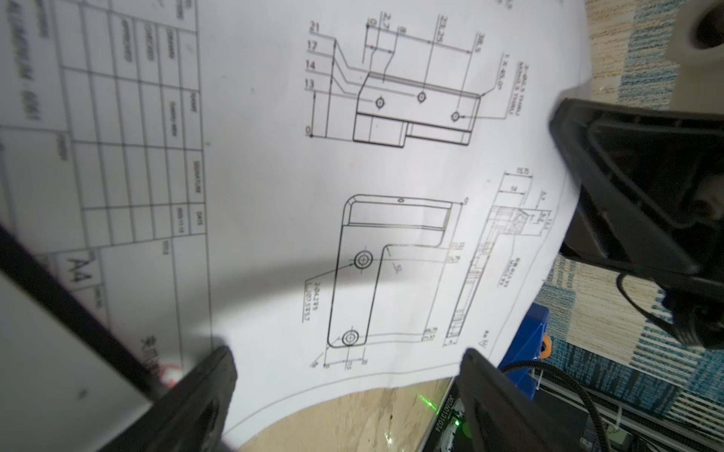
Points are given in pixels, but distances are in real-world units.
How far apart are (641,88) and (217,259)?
0.476 meters

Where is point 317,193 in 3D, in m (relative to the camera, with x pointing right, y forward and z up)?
(-0.012, 0.097, 0.009)

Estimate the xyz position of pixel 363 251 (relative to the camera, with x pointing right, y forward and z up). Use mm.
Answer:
(6, 115, -14)

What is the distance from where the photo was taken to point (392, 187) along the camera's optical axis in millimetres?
105

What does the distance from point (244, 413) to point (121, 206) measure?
8.9 centimetres

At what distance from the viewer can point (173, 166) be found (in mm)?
72

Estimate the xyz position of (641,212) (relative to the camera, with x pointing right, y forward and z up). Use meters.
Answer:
(0.127, 0.110, 0.003)

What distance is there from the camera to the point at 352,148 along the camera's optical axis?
9.5 centimetres

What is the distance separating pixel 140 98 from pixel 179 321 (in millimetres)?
63

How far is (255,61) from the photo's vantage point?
0.248 ft

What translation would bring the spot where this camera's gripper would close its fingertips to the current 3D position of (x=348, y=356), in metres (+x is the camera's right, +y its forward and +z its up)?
(0.000, 0.043, -0.019)

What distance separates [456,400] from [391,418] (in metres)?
0.149

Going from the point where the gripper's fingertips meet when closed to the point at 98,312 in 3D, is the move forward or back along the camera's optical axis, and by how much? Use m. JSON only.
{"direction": "back", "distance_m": 0.026}

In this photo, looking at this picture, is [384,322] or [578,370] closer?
[384,322]

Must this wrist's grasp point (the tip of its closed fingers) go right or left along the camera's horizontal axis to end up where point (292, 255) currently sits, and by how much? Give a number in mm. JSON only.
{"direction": "left", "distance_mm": 22}

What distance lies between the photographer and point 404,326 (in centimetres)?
14.3

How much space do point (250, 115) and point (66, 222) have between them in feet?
0.170

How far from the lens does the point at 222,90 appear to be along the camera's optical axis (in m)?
0.074

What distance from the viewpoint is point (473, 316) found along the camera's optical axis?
154 millimetres

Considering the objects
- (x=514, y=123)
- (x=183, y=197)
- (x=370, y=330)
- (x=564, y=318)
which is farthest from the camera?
(x=564, y=318)

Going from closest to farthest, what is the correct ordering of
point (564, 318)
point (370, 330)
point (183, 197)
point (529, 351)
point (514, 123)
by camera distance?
point (183, 197) → point (514, 123) → point (370, 330) → point (529, 351) → point (564, 318)

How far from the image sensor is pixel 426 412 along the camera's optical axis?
0.871 feet

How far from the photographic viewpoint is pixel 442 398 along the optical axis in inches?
11.55

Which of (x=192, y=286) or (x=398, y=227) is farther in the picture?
(x=398, y=227)

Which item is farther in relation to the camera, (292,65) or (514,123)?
(514,123)

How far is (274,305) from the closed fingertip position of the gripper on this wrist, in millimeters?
37

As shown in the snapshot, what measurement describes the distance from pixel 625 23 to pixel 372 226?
1.357 ft
